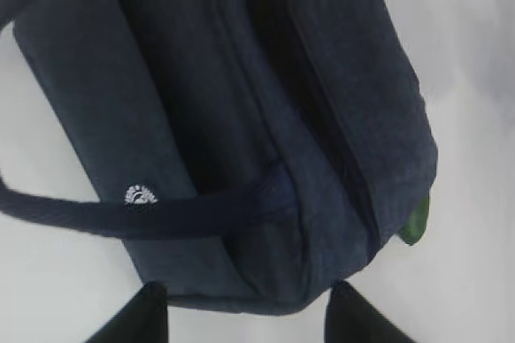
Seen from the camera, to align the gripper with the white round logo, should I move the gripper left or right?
left

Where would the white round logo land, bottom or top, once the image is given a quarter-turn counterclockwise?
bottom

